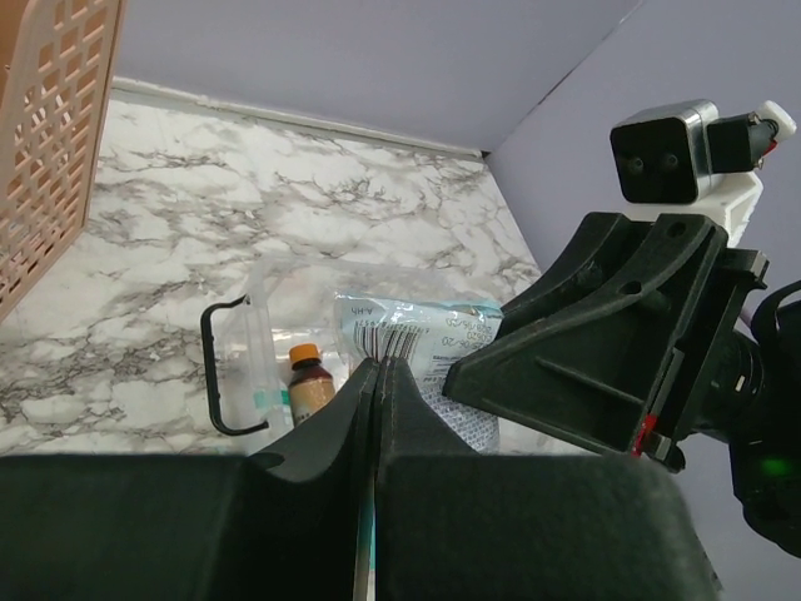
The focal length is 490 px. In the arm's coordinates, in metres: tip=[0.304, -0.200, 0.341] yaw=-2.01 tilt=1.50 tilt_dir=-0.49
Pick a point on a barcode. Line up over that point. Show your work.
Barcode: pixel (379, 341)
Going straight down, the gripper lands at: (155, 536)
Error right in the picture ≈ -0.001 m
Error up in the picture ≈ 0.009 m
Picture right, in the arm's axes = (cos(yaw), sin(yaw)) = (cos(-2.01), sin(-2.01)) = (-0.425, -0.905)
Picture up, in the arm's axes = (-sin(yaw), cos(yaw)) = (0.905, -0.425)
Move = error right * picture right + error up * picture up = -0.001 * (-0.425, -0.905) + 0.009 * (0.905, -0.425) = (0.009, -0.003) m
Target = tip + move = (0.304, -0.200) + (0.009, -0.003) = (0.313, -0.203) m
Distance to move = sqrt(0.009^2 + (-0.003)^2) = 0.009 m
Lined up to begin with (within 0.02 m)? 0.009 < 0.02, so yes
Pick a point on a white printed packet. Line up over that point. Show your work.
White printed packet: pixel (432, 334)
Going straight down, the gripper lands at: (155, 536)
Error right in the picture ≈ 0.014 m
Error up in the picture ≈ 0.013 m
Picture right, in the arm's axes = (cos(yaw), sin(yaw)) = (cos(-2.01), sin(-2.01)) = (-0.425, -0.905)
Picture up, in the arm's axes = (-sin(yaw), cos(yaw)) = (0.905, -0.425)
Move = error right * picture right + error up * picture up = 0.014 * (-0.425, -0.905) + 0.013 * (0.905, -0.425) = (0.006, -0.018) m
Target = tip + move = (0.304, -0.200) + (0.006, -0.018) = (0.310, -0.218) m
Distance to move = sqrt(0.006^2 + (-0.018)^2) = 0.019 m
Lined up to begin with (within 0.02 m)? 0.019 < 0.02, so yes
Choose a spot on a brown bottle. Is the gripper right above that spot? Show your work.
Brown bottle: pixel (313, 391)
Going straight down, the gripper lands at: (155, 536)
Error right in the picture ≈ 0.096 m
Error up in the picture ≈ 0.127 m
Picture right, in the arm's axes = (cos(yaw), sin(yaw)) = (cos(-2.01), sin(-2.01)) = (-0.425, -0.905)
Picture up, in the arm's axes = (-sin(yaw), cos(yaw)) = (0.905, -0.425)
Move = error right * picture right + error up * picture up = 0.096 * (-0.425, -0.905) + 0.127 * (0.905, -0.425) = (0.074, -0.141) m
Target = tip + move = (0.304, -0.200) + (0.074, -0.141) = (0.378, -0.341) m
Distance to move = sqrt(0.074^2 + (-0.141)^2) = 0.159 m
Lined up (within 0.02 m)? 0.159 >= 0.02, so no
